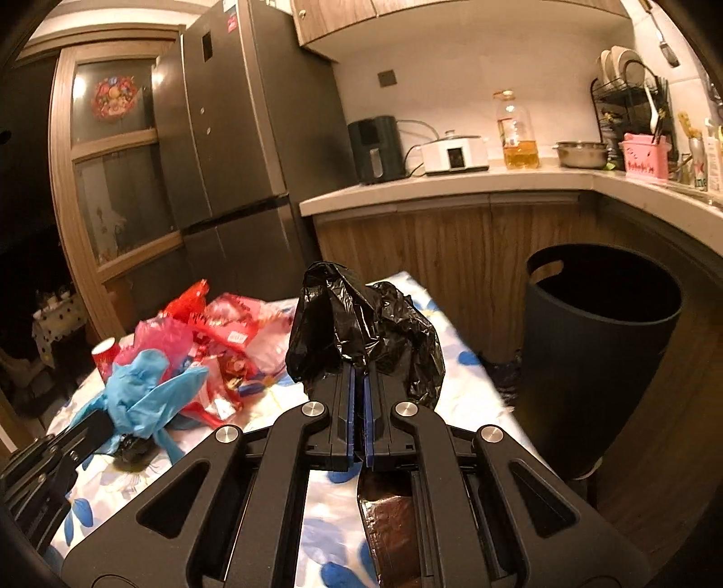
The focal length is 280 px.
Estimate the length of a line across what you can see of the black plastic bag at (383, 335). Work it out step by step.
Actual span ≈ 6.9 cm
Opposite edges: (294, 318), (440, 346)
Span in pixels = √((440 − 294)² + (346 − 318)²) = 149 px
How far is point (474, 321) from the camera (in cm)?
89.4
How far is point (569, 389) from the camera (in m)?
0.208
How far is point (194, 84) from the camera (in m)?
0.737
